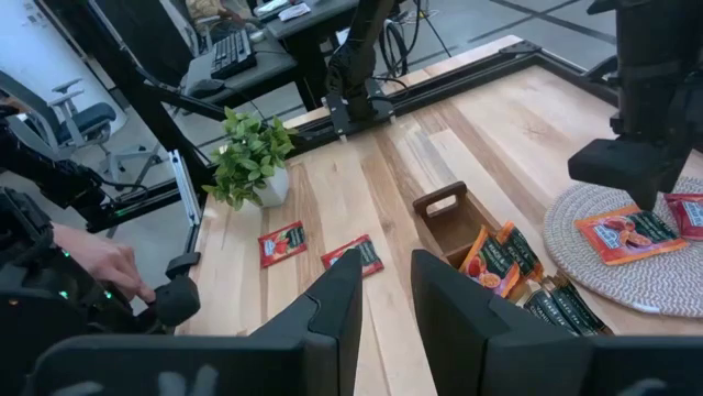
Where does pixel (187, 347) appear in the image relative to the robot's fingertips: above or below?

Below

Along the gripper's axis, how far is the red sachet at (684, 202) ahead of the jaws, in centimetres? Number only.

25.6

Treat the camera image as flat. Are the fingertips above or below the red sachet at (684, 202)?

Below

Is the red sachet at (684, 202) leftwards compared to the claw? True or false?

False

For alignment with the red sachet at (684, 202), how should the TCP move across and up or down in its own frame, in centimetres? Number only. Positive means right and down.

(34.1, 7.9)

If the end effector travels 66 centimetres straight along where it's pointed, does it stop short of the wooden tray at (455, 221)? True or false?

False

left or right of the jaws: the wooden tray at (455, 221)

right

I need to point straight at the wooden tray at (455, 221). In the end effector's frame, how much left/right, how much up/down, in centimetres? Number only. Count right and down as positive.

(12.0, 13.2)

